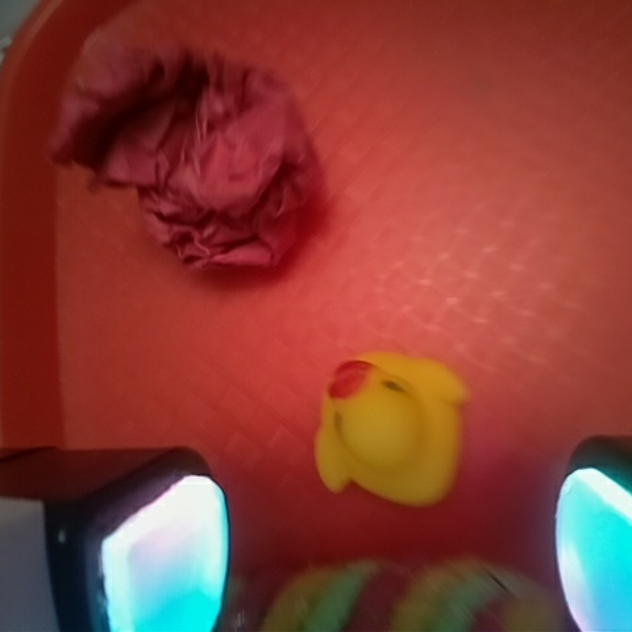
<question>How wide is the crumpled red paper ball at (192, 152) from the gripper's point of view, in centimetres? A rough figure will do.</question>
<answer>5 centimetres</answer>
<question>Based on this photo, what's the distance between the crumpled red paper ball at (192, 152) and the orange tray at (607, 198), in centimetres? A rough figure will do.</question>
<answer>10 centimetres</answer>
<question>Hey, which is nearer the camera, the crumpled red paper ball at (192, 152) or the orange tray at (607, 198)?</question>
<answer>the crumpled red paper ball</answer>
